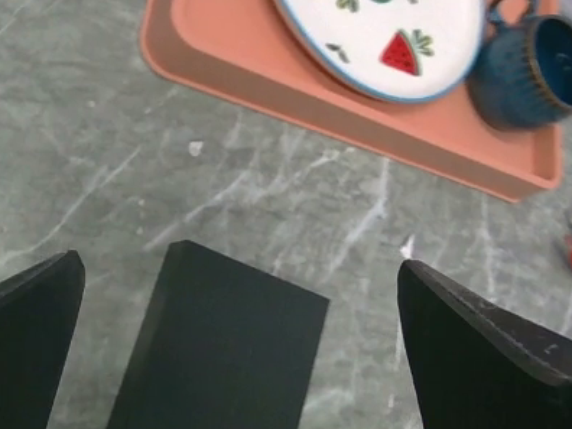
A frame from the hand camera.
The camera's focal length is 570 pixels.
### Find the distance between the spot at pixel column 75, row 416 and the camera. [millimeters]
Estimated at 279 millimeters.

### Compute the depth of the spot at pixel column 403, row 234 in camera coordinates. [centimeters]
It's roughly 41.7 centimeters from the lens.

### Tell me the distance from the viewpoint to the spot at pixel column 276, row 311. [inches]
I'd estimate 12.6 inches.

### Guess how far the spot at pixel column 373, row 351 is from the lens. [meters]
Roughly 0.387 meters.

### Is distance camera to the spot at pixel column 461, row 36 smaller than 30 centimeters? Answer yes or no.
no

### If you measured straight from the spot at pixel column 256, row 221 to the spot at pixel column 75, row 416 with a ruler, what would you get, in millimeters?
Roughly 148 millimeters in a straight line.

